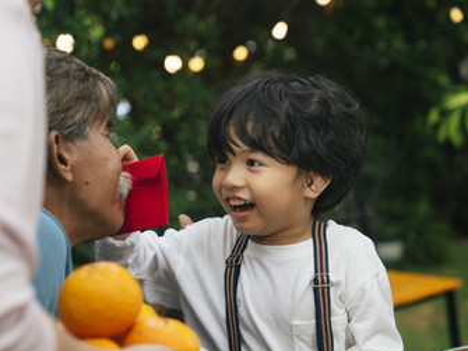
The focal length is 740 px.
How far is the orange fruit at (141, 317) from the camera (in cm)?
113.9
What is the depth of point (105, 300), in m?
1.062
